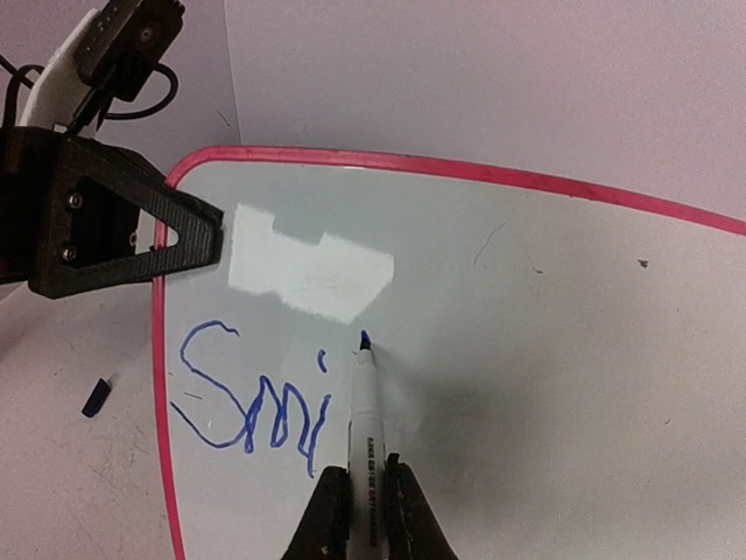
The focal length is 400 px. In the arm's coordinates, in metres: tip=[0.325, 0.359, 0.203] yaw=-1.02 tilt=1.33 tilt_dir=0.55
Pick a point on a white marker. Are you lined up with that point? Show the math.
White marker: at (368, 545)
Spot straight below the gripper: (373, 481)
Offset right in the image ≈ -0.001 m
Offset up in the image ≈ -0.021 m
Image right, in the arm's axes = (cos(yaw), sin(yaw)) = (cos(-1.02), sin(-1.02)) = (0.523, -0.852)
Image up, in the arm's axes = (-sin(yaw), cos(yaw)) = (0.852, 0.523)
Move = offset right × image right + offset up × image up = -0.001 × (0.523, -0.852) + (-0.021) × (0.852, 0.523) = (-0.018, -0.010) m
Goal = tip + move = (0.325, 0.359) + (-0.018, -0.010) = (0.307, 0.349) m
Distance to move = √((-0.018)² + (-0.010)²) = 0.021 m
Lined up (within 0.02 m)? 0.021 ≥ 0.02, so no
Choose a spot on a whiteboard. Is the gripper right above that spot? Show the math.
Whiteboard: at (557, 335)
Spot straight below the gripper: (373, 481)
Offset right in the image ≈ 0.067 m
Offset up in the image ≈ 0.048 m
Image right, in the arm's axes = (cos(yaw), sin(yaw)) = (cos(-1.02), sin(-1.02)) = (0.523, -0.852)
Image up, in the arm's axes = (-sin(yaw), cos(yaw)) = (0.852, 0.523)
Move = offset right × image right + offset up × image up = 0.067 × (0.523, -0.852) + 0.048 × (0.852, 0.523) = (0.076, -0.032) m
Goal = tip + move = (0.325, 0.359) + (0.076, -0.032) = (0.401, 0.327) m
Distance to move = √(0.076² + (-0.032)²) = 0.082 m
Lined up (within 0.02 m)? 0.082 ≥ 0.02, so no
